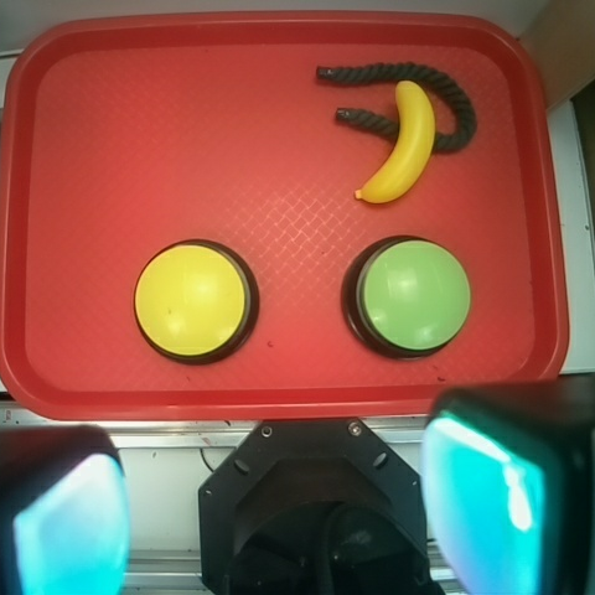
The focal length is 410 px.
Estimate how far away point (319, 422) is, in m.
0.284
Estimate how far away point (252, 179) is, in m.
0.307
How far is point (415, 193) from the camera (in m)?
0.307
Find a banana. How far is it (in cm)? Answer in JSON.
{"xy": [405, 144], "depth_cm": 27.9}
